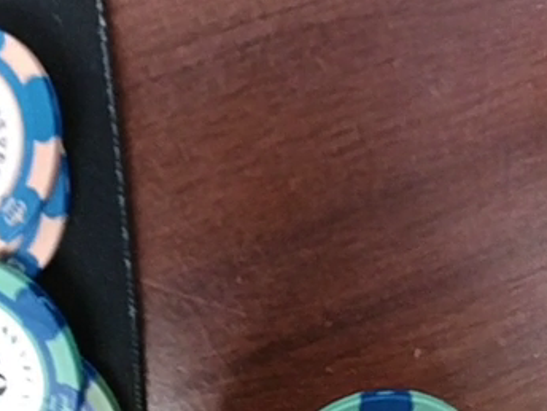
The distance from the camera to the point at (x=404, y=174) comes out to 8.9 centimeters.
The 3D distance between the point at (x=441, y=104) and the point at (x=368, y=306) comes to 3.7 centimeters.
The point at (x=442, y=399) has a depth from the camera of 9.3 centimeters.
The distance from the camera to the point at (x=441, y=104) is 8.7 centimeters.
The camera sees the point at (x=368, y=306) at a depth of 9.1 centimeters.
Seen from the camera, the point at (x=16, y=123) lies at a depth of 8.1 centimeters.
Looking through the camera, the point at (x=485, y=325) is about 9.1 centimeters away.
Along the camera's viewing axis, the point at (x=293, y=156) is 8.9 centimeters out.
